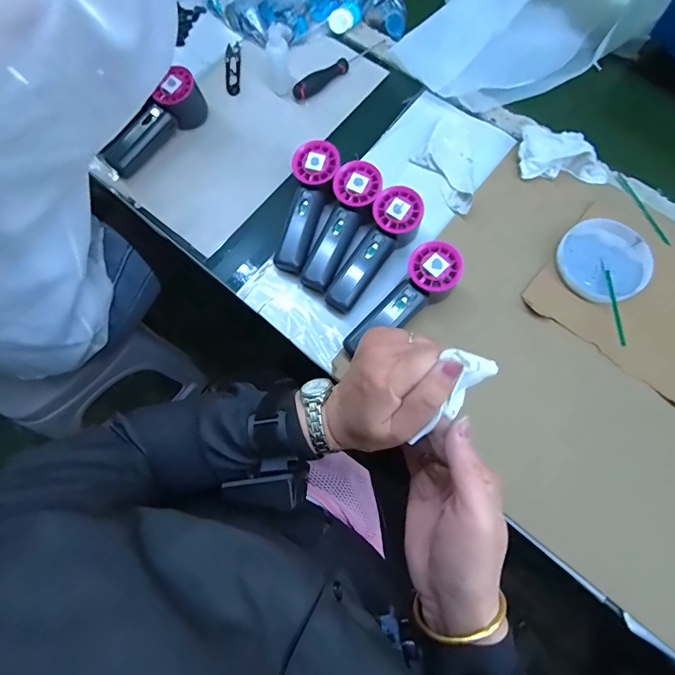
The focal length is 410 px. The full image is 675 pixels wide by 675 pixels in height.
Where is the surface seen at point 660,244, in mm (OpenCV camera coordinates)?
(390, -113, 494)

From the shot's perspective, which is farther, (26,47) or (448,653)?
(26,47)

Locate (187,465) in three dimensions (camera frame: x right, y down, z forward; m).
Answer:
(-0.130, 0.112, 0.356)

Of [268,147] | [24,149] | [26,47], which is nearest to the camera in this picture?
[26,47]

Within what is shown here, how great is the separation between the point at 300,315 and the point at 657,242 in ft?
1.444

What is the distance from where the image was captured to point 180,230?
52.1 cm

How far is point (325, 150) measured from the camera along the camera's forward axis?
489 mm

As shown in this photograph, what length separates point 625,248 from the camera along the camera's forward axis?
48.3 cm

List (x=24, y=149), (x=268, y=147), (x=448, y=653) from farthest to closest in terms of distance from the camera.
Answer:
(x=268, y=147) > (x=24, y=149) > (x=448, y=653)

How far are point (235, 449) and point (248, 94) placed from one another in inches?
19.89

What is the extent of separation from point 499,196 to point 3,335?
66.4 centimetres

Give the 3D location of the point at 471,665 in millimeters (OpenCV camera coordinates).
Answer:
(88, 216, 268)

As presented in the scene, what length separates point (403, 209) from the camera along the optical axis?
461 millimetres

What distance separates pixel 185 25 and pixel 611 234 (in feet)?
2.221

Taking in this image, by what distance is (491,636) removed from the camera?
0.851ft

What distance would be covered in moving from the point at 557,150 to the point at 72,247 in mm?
632

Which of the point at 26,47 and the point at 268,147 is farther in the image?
the point at 268,147

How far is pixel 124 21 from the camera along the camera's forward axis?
1.284 feet

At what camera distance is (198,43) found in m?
0.618

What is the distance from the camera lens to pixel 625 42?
597 mm

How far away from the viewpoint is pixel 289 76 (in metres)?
0.573

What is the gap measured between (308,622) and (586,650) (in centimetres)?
108.9

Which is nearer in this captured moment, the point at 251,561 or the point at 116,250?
the point at 251,561
